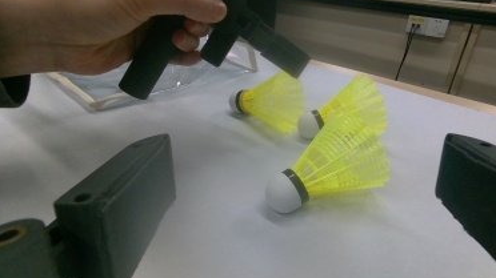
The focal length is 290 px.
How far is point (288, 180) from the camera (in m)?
0.192
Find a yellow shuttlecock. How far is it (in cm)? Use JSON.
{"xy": [343, 164], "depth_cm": 19.6}
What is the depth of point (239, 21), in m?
0.211
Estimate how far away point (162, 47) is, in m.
0.227
